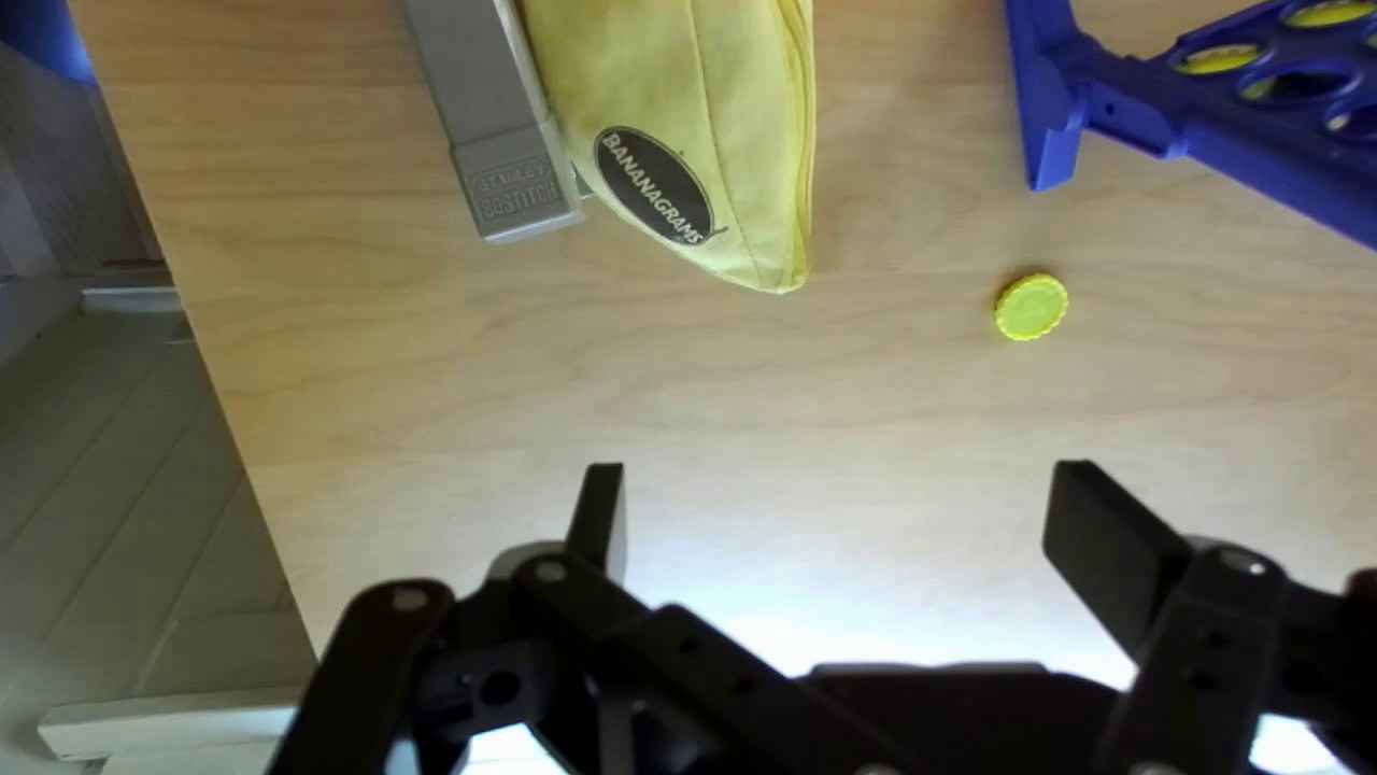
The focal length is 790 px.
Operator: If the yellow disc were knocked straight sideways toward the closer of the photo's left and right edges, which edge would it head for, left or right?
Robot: right
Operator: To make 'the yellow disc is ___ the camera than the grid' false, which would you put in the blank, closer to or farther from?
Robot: closer to
